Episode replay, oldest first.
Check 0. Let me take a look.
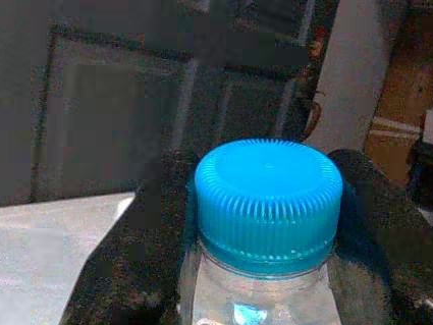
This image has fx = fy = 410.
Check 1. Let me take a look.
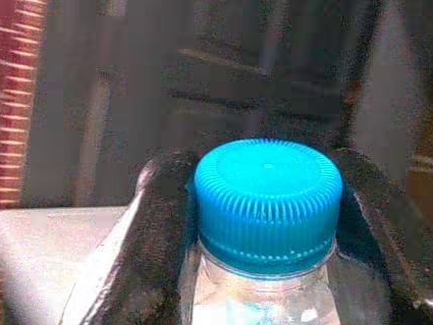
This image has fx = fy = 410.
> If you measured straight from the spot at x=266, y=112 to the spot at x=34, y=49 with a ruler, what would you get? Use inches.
19.7
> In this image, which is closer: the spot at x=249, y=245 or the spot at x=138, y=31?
spot at x=249, y=245
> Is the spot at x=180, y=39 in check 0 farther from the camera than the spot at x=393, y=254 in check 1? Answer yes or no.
yes
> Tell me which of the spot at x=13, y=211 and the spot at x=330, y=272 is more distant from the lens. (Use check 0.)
spot at x=13, y=211
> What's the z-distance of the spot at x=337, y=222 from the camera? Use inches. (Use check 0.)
3.1
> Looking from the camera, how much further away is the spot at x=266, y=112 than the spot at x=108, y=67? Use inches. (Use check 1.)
10.4
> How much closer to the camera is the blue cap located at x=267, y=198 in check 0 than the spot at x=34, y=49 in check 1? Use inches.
20.3
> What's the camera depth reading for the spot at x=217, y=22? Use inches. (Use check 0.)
26.2
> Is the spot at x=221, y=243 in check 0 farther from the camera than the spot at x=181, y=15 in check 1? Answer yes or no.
no
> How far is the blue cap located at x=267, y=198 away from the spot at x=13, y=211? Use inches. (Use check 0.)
20.4
